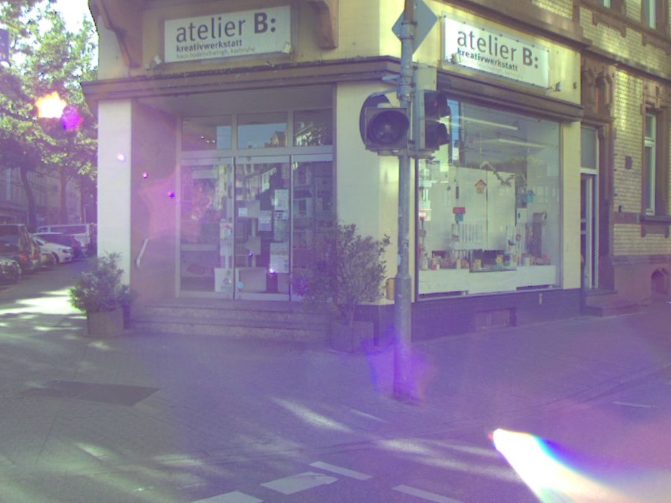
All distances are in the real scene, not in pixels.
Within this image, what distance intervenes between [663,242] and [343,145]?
971cm

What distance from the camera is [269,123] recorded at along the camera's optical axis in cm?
1413

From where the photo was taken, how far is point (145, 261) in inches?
415

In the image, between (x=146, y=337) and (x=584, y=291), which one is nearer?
(x=146, y=337)

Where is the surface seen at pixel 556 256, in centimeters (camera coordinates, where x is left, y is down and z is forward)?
(-357, 6, 1311)

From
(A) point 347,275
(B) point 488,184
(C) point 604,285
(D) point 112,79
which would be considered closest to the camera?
(A) point 347,275

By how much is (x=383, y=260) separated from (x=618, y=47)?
8205mm

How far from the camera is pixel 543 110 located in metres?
12.4

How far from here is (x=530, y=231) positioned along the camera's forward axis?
1316 cm

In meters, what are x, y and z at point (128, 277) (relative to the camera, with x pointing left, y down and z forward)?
(2.93, 0.36, 10.31)

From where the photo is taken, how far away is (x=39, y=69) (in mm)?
41279

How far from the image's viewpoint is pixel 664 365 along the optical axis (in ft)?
32.0

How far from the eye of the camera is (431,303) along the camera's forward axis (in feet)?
33.6

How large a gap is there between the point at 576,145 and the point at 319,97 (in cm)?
503

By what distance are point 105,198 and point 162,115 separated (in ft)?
5.08

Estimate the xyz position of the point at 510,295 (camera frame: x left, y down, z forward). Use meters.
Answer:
(-2.54, 0.63, 11.76)

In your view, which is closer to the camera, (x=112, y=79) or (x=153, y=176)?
(x=112, y=79)

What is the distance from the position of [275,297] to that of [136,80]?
3617mm

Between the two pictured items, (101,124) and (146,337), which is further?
(101,124)

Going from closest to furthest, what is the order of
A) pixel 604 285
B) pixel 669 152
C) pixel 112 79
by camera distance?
pixel 112 79 < pixel 604 285 < pixel 669 152

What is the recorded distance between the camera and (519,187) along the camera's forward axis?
45.3 feet

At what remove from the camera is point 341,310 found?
31.3 ft

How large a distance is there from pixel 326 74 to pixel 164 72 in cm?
225
